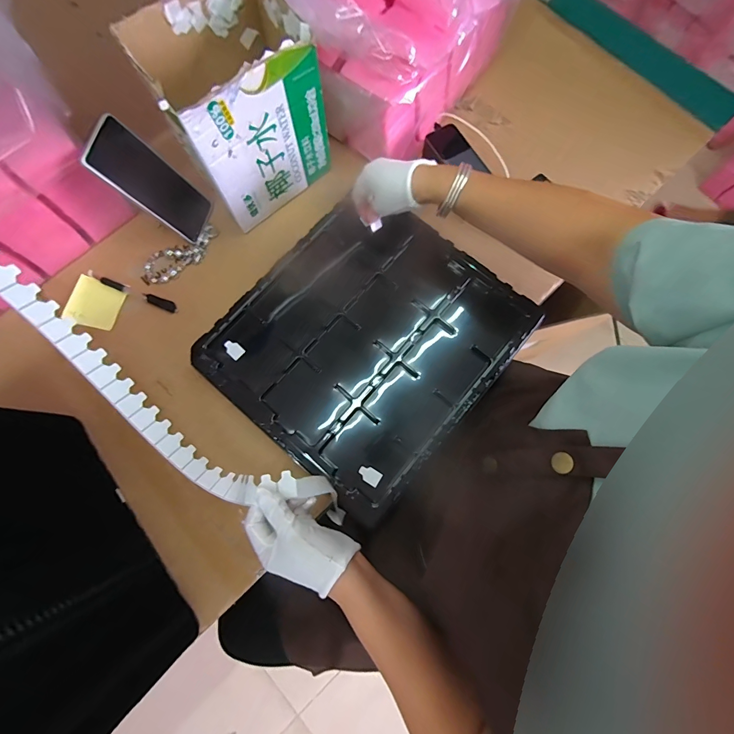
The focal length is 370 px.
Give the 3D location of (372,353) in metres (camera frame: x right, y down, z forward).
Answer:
(0.008, -0.019, 0.507)

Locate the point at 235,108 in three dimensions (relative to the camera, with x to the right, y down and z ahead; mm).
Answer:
(-148, -291, 415)

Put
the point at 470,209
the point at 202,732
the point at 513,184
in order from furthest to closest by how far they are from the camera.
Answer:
the point at 202,732
the point at 470,209
the point at 513,184

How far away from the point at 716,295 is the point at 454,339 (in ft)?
0.932

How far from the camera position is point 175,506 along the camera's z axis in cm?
49.2

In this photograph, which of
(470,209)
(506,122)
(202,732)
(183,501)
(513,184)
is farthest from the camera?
(202,732)

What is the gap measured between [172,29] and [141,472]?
1.780 ft

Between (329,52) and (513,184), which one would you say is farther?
(329,52)

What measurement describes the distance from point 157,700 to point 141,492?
3.225 feet

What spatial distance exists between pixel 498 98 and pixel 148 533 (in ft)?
2.816

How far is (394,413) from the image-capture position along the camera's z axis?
19.12 inches

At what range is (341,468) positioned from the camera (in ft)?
1.545

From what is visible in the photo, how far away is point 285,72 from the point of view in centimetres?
41.9

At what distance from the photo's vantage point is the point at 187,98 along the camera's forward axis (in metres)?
0.483

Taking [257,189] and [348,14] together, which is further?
[257,189]

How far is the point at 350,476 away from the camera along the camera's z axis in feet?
1.539

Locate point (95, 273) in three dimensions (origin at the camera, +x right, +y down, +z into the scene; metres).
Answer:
(-0.411, -0.141, 0.558)

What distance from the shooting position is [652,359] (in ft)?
0.836

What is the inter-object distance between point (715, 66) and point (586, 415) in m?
2.014

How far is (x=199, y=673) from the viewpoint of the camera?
42.58 inches

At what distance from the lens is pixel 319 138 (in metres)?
0.534

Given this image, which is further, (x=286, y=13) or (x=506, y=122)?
(x=506, y=122)

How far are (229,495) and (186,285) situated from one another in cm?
32.9
